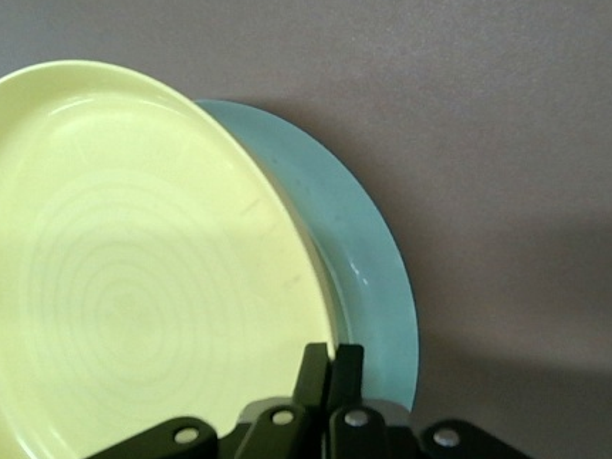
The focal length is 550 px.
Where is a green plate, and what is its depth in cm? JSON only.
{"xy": [374, 255], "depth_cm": 19.8}
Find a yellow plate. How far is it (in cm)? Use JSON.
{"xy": [117, 279], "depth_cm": 19.6}
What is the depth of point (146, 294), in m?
0.193
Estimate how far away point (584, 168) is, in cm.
17.2
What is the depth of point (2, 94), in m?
0.179
